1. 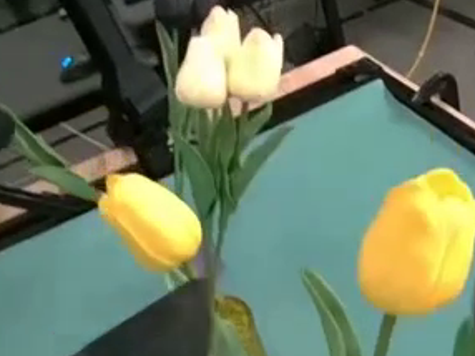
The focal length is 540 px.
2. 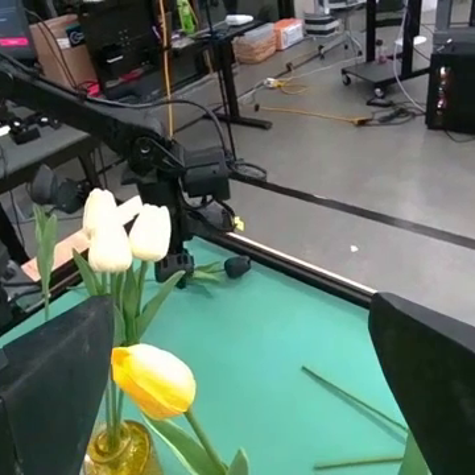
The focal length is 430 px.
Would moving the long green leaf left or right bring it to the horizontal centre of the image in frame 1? right
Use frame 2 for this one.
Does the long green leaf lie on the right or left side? left
